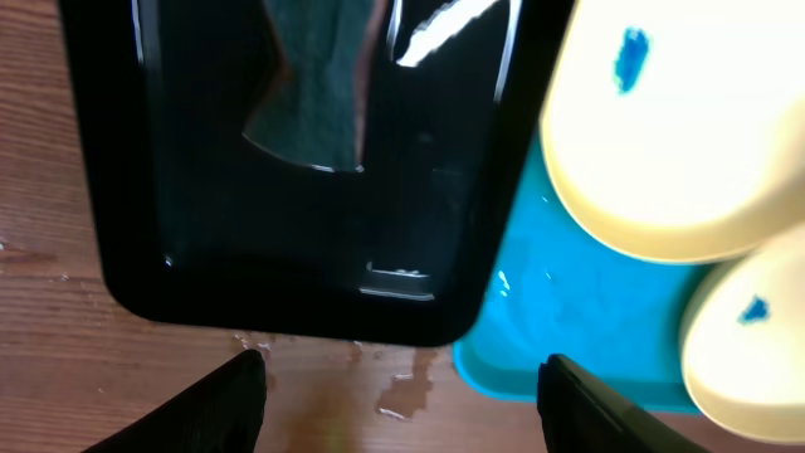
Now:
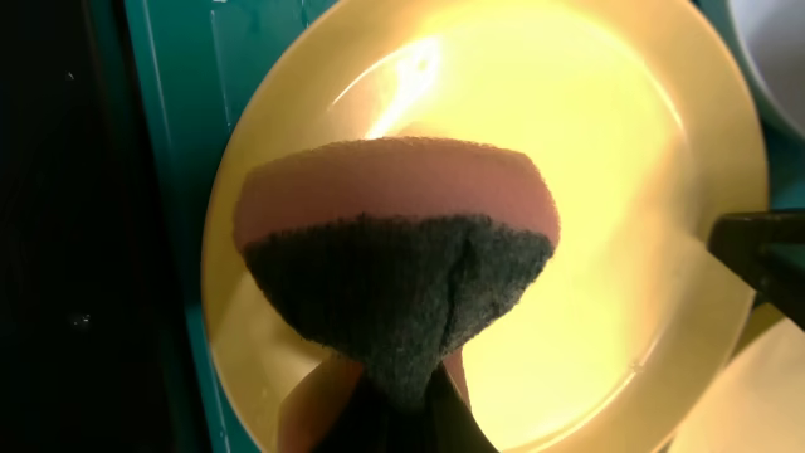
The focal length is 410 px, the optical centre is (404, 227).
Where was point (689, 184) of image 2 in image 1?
out of view
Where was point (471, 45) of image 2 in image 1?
out of view
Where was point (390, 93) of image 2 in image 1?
out of view
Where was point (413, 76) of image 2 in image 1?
out of view
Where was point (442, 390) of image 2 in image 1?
on the gripper
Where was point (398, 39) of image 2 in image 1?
out of view
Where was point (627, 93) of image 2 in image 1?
out of view
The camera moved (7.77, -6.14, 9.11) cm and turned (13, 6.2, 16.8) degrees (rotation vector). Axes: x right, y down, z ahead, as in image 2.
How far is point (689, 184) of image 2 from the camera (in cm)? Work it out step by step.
Same point in image 1: out of view, so can't triangulate
Depth ≈ 15.2 cm
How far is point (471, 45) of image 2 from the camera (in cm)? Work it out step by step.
Same point in image 1: out of view, so can't triangulate
Depth ≈ 12.7 cm
